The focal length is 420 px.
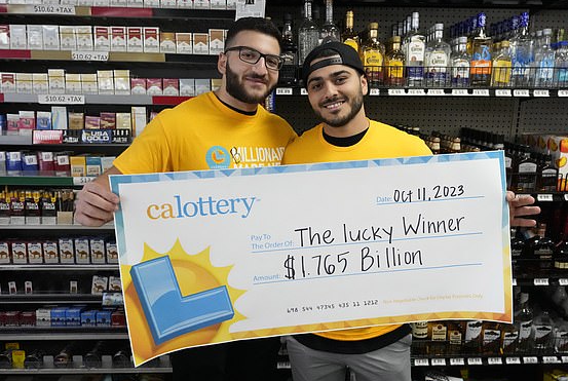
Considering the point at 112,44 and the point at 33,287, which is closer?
the point at 112,44

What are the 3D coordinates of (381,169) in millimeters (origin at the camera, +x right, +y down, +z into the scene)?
(345, -73, 1474)

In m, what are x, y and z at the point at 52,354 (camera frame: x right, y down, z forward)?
(-1.59, 1.13, 2.95)

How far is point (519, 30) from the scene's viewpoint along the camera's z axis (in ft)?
8.10

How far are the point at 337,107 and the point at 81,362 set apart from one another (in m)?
2.52

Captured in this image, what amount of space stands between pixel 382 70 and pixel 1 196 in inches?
96.9

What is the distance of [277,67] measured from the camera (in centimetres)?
177

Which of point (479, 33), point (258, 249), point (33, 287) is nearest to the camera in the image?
point (258, 249)

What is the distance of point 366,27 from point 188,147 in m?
1.80

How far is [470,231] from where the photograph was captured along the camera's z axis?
1.53m

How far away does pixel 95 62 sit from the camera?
9.22 ft

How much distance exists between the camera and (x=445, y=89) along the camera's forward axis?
238 centimetres

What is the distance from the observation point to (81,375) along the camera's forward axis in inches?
120

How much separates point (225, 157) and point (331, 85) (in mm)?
512

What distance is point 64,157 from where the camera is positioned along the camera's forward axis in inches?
105

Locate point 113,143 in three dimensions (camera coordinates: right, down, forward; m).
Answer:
(-1.05, -0.29, 2.60)

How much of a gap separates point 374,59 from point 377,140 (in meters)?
0.96

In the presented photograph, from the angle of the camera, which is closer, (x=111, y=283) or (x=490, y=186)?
(x=490, y=186)

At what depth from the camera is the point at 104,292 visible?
2.82 meters

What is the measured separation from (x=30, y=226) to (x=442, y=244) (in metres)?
2.41

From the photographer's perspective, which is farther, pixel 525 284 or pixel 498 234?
pixel 525 284

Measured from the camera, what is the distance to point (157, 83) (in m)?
2.58

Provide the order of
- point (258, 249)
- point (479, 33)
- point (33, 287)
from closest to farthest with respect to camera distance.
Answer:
point (258, 249) → point (479, 33) → point (33, 287)
